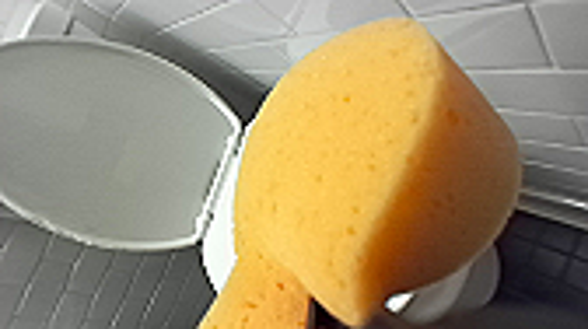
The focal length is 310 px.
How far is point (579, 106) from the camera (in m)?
0.266
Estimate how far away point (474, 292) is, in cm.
56.7
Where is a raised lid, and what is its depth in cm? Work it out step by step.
Pixel: (96, 141)
Opposite edges: (120, 47), (120, 246)
Span in the image = 246 - 47 = 199 px
Physical span ~ 37.2 cm
Distance = focal length * physical span / span in the image = 310 * 37.2 / 199 = 57.9 cm
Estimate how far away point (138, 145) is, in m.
0.607
